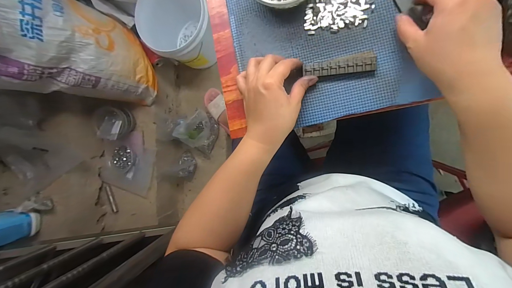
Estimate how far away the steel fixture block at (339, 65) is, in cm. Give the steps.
Edges: (302, 69), (377, 60)
Physical size ≈ 10.7 cm
Size in pixels = sqrt((377 - 302)^2 + (69 - 60)^2) = 76 px
Focal length ≈ 220 px
Depth = focal length * physical size / size in pixels = 220 * 10.7 / 76 = 31.0 cm
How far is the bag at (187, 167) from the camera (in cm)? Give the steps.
Edges: (188, 151), (188, 181)
Physical size ≈ 13.6 cm
Size in pixels = 181 - 151 = 30 px
Depth = focal length * physical size / size in pixels = 220 * 13.6 / 30 = 99.7 cm
